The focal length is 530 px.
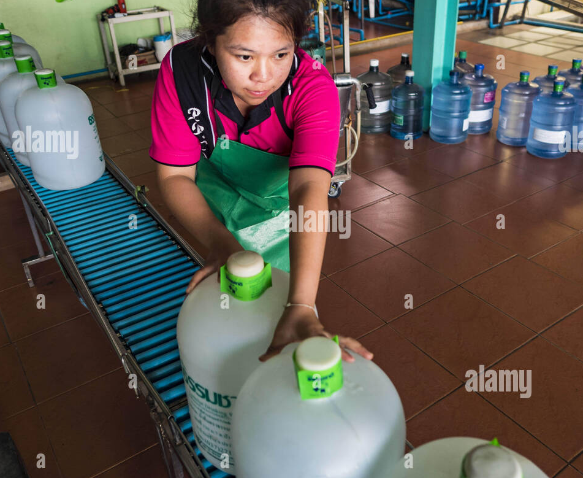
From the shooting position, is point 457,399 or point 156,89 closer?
point 156,89

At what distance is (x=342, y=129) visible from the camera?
3.01 metres

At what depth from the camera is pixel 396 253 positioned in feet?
8.56

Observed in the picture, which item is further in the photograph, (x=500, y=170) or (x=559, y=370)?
(x=500, y=170)

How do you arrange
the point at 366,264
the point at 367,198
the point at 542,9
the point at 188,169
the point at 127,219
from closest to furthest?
1. the point at 188,169
2. the point at 127,219
3. the point at 366,264
4. the point at 367,198
5. the point at 542,9

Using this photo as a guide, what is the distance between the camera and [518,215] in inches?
113

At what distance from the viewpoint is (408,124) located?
153 inches

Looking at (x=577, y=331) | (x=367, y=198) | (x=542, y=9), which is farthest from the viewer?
(x=542, y=9)

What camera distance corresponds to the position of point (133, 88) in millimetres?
5189

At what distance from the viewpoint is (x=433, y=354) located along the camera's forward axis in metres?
1.99

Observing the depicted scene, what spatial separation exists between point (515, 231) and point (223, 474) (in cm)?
228

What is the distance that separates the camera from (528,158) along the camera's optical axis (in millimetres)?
3531

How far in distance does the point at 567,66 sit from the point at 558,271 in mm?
3857

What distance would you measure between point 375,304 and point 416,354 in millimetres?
337

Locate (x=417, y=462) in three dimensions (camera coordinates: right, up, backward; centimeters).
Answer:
(13, -23, -53)

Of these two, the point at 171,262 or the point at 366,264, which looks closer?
the point at 171,262

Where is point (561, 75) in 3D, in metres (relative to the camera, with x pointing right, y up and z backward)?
(2.08, 1.25, -3.97)

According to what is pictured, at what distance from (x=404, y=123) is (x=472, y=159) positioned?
60cm

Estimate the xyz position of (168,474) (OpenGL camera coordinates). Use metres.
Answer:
(-0.36, -0.69, -1.53)

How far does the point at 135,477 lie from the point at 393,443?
1.30m

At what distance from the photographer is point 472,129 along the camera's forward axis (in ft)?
13.0

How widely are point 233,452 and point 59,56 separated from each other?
17.6ft

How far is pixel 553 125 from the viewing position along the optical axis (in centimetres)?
351
